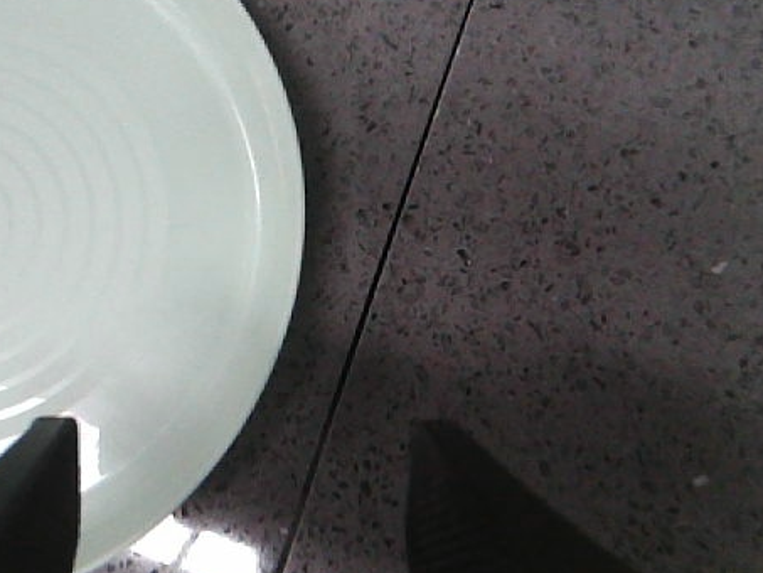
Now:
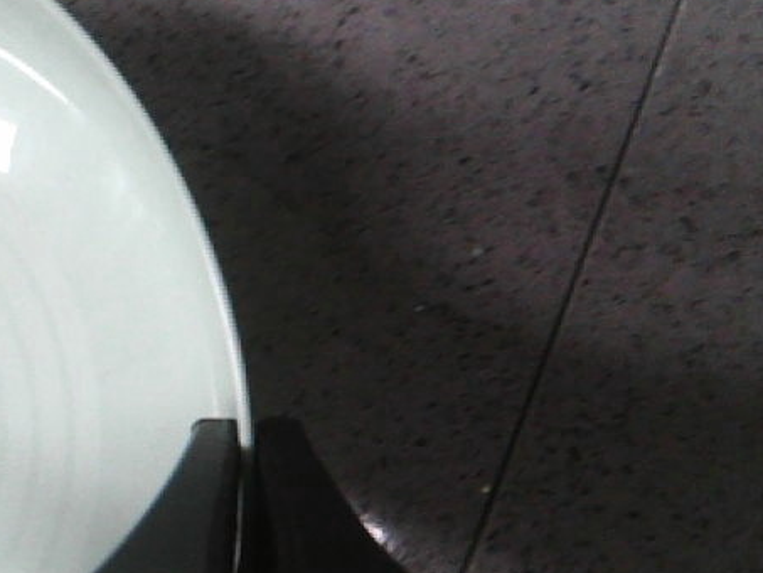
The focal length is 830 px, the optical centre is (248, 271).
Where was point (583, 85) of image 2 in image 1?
[366, 126]
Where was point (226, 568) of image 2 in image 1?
on the gripper
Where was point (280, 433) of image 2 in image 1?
on the gripper
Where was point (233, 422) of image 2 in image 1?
on the gripper
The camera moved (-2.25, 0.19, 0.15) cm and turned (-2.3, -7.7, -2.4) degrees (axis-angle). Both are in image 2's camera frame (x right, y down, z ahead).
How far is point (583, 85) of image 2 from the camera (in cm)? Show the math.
Match in image 1: (366, 126)
Lens distortion: small
Corrected for the turn = (366, 126) rotated by (2.3, 7.7, 2.4) degrees = (491, 94)
Shift in x = 491 - 583 = -92 px
Pixels from centre = 491 - 248 = 243 px
Depth = (focal length * move right - pixels from centre * move ahead) / shift = (830 * (-2.25) - 243 * 0.15) / (-92) = (-1867.5 - 36.45) / (-92) = -1903.95 / (-92) = 20.7 cm
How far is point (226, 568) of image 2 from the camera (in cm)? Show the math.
Match in image 1: it moves with the camera, so can't triangulate
Depth ~ 8.1 cm
